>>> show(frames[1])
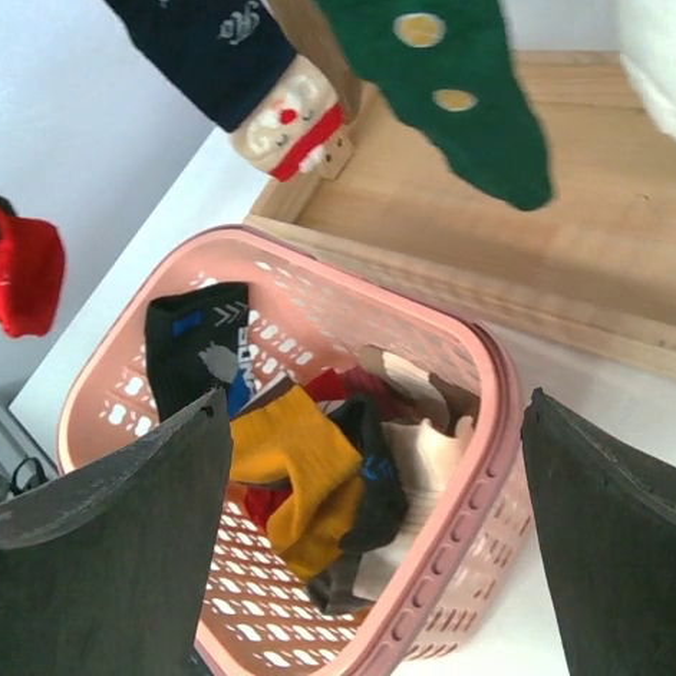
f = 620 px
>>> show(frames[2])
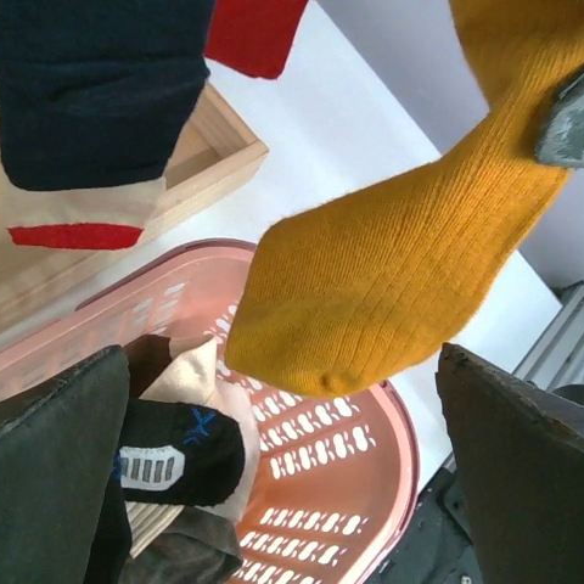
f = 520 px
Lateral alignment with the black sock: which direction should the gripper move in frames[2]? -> left
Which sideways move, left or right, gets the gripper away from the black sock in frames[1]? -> right
